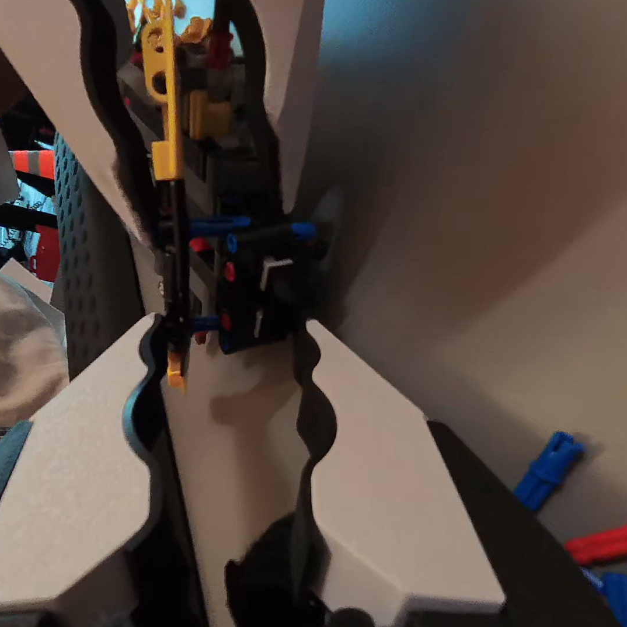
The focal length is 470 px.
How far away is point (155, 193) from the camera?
0.12 meters

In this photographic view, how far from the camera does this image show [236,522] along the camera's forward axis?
16.6 centimetres

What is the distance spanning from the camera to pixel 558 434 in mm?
92

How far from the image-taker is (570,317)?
0.10 m

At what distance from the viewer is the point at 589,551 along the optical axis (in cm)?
8.4

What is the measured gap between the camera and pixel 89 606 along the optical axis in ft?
0.18

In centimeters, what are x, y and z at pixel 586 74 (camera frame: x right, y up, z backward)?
(5.1, 4.5, -10.9)

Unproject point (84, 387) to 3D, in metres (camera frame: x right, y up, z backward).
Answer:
(-0.050, -0.016, -0.095)

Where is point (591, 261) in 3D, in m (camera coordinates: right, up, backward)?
(0.050, 0.008, -0.100)

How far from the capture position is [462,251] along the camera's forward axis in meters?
0.12

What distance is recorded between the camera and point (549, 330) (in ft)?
0.34

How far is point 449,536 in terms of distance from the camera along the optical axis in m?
0.07
